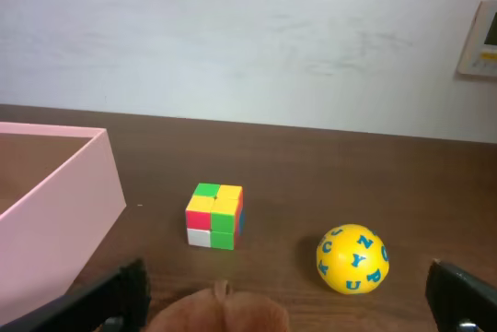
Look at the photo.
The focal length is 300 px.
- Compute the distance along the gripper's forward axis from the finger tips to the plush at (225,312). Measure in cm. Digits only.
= 6.4
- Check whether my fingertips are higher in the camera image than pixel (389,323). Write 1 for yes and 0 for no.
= 1
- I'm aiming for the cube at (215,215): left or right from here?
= left
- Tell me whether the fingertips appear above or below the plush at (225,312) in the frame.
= above
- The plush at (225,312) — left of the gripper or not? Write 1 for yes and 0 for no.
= 1
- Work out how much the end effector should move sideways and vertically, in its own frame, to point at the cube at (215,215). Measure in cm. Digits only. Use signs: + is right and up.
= -7.7, -9.7
